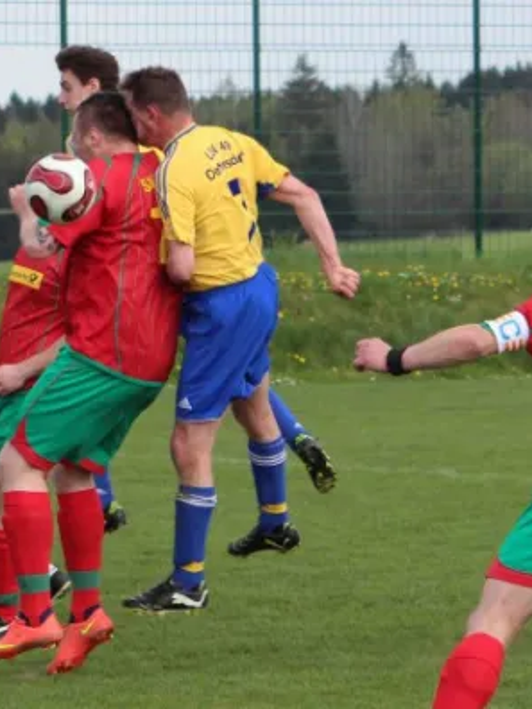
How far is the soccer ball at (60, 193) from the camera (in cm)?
1291.1
